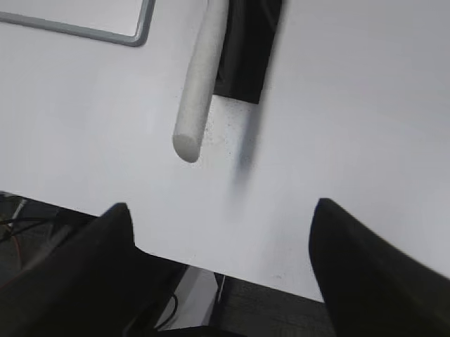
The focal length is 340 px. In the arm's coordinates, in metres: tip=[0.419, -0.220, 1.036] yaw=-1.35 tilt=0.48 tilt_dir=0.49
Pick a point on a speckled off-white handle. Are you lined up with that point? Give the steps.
Speckled off-white handle: pixel (202, 70)
Spot straight below the gripper: (250, 188)
Gap right in the picture ≈ -0.025 m
Gap up in the picture ≈ 0.086 m
Picture right, in the arm's axes = (cos(yaw), sin(yaw)) = (cos(-1.35), sin(-1.35)) = (0.219, -0.976)
Picture up, in the arm's axes = (-sin(yaw), cos(yaw)) = (0.976, 0.219)
Move = gap right × picture right + gap up × picture up = -0.025 × (0.219, -0.976) + 0.086 × (0.976, 0.219) = (0.078, 0.043) m
Goal = tip + move = (0.419, -0.220) + (0.078, 0.043) = (0.497, -0.177) m
Distance to move = √(0.078² + 0.043²) = 0.089 m
Lined up (within 0.02 m)? 0.089 ≥ 0.02, so no
